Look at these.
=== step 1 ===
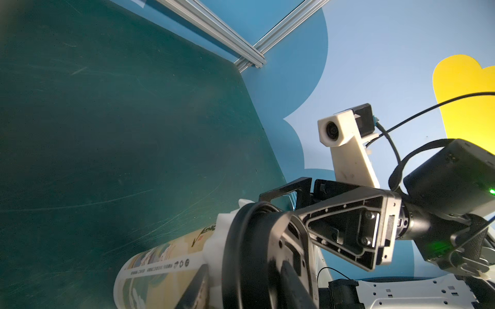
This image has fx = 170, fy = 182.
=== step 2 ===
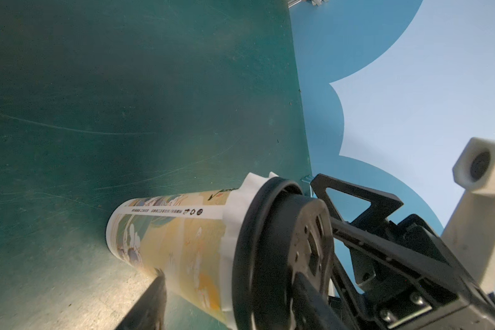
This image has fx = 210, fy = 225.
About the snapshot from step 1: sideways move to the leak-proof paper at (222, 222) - left: 14 mm
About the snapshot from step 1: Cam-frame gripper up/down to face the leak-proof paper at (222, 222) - up
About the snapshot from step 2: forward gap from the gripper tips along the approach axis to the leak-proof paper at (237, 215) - 16 mm
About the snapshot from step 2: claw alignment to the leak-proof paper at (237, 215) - right: 3 mm, up: 17 mm
